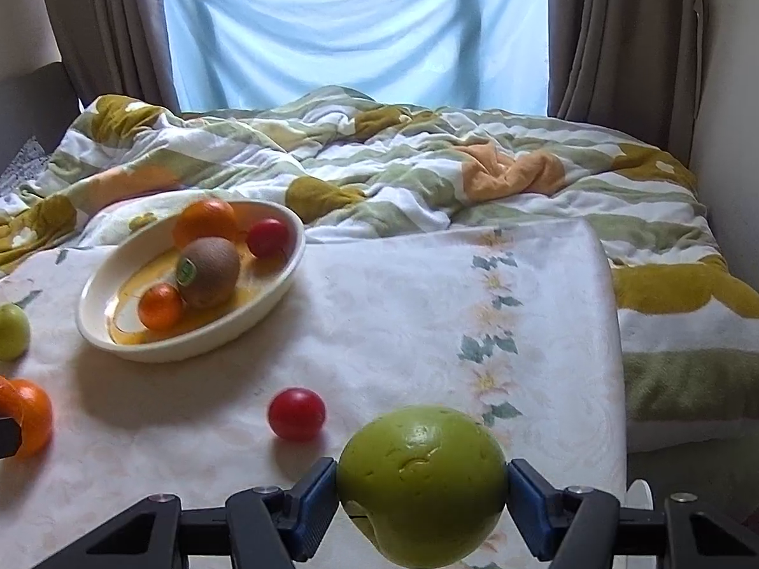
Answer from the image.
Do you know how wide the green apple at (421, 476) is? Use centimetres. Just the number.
4.4
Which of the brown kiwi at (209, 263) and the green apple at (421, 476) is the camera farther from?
brown kiwi
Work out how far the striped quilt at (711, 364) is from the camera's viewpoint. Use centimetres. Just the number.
42.7
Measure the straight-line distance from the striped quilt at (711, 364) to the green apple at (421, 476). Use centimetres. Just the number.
43.7
